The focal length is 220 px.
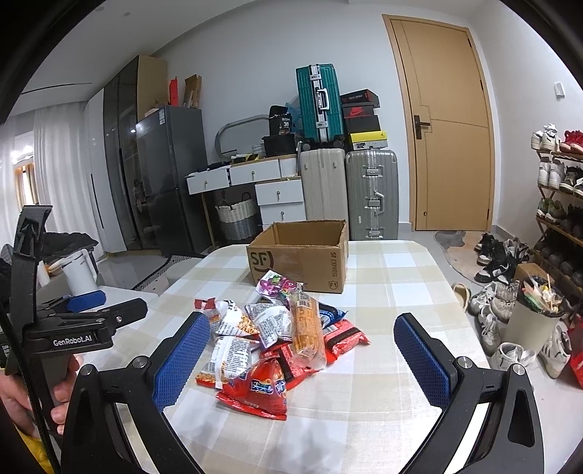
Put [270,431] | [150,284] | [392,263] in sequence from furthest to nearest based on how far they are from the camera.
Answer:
[150,284], [392,263], [270,431]

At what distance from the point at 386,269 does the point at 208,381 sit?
48.7cm

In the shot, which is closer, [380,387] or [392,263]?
[380,387]

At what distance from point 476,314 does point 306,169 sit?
5.058 ft

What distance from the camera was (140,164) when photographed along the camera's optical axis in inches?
78.52

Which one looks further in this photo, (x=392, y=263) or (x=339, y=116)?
(x=339, y=116)

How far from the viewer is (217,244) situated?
2.382m

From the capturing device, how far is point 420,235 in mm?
2161

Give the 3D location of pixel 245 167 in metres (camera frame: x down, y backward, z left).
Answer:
(-0.722, -1.776, 0.471)

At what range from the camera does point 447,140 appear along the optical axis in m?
1.892

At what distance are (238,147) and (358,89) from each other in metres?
1.436

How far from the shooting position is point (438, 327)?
1.111 ft

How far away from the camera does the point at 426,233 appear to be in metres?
2.205

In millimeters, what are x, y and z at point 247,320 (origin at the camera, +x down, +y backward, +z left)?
(101, -314, 78)

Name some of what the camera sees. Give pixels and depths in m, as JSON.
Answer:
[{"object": "long orange packet", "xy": [308, 328], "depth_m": 0.301}, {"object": "red triangular packet", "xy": [261, 387], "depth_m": 0.228}]

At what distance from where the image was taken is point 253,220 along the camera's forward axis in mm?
2127

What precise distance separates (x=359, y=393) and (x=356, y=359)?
66 mm

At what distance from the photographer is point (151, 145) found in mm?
1846
